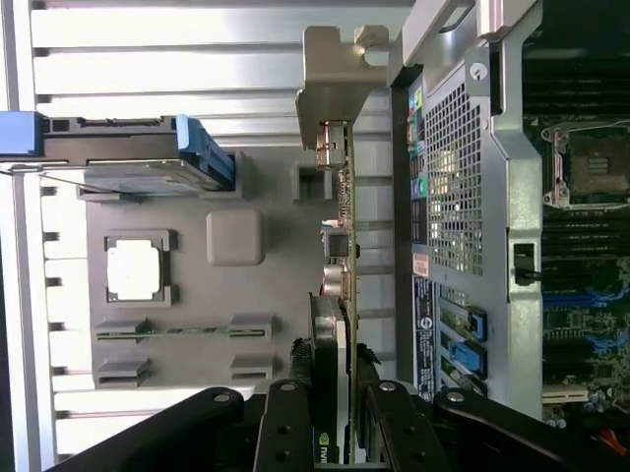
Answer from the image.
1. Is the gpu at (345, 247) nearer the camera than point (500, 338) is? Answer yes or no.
Yes.
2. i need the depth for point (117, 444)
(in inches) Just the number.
3.1
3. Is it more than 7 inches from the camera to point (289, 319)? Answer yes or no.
Yes.
